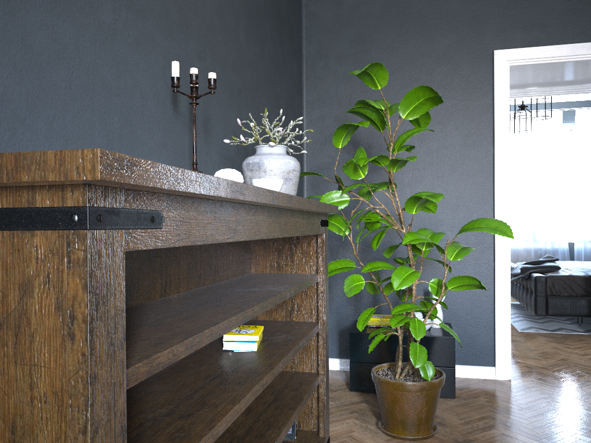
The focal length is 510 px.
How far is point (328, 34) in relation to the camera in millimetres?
3833

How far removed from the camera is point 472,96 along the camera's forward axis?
360 cm

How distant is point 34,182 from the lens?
25.7 inches

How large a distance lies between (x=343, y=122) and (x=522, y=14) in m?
1.42

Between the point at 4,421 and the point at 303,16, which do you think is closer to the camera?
the point at 4,421

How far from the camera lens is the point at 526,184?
771 cm

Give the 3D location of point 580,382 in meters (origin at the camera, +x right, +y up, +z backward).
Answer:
(1.92, -1.03, -3.46)

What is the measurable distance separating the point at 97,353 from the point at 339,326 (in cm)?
325

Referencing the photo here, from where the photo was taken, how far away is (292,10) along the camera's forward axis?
141 inches

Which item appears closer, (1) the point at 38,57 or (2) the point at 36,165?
(2) the point at 36,165

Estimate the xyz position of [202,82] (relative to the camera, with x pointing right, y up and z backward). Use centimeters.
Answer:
(-38, 60, -208)

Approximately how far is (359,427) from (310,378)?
22.8 inches

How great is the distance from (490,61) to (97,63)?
298cm

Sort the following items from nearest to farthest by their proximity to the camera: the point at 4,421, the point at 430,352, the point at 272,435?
the point at 4,421 < the point at 272,435 < the point at 430,352

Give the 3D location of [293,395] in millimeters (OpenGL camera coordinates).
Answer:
(-8, -689, -2125)

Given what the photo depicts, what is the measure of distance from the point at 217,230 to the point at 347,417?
2.10 m

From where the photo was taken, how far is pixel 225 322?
1241 mm

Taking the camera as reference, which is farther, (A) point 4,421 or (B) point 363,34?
(B) point 363,34

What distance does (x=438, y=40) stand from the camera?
12.0 ft

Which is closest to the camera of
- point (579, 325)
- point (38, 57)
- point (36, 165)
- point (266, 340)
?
point (36, 165)

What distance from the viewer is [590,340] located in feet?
15.5

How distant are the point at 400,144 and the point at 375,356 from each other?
4.57 ft

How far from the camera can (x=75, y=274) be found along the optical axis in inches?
26.7
